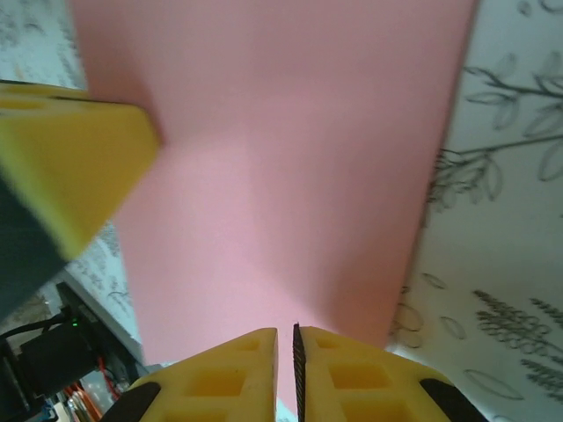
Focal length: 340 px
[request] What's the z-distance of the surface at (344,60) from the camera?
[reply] about 7.5 cm
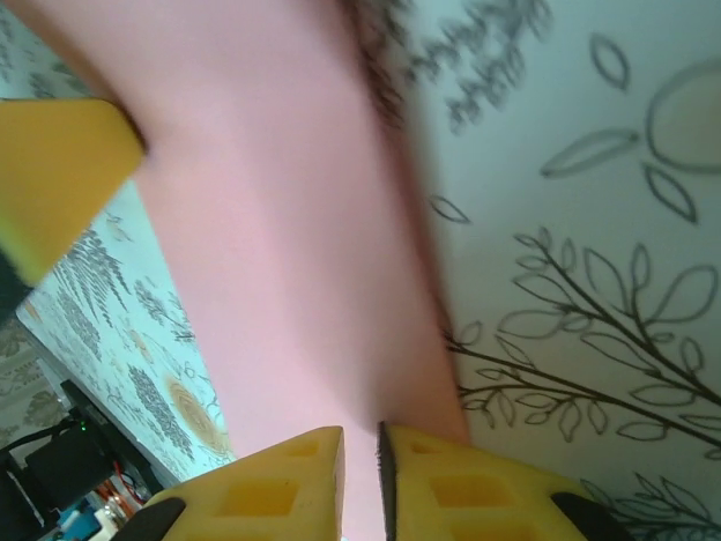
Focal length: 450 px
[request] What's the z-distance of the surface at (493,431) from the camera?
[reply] about 7.2 cm
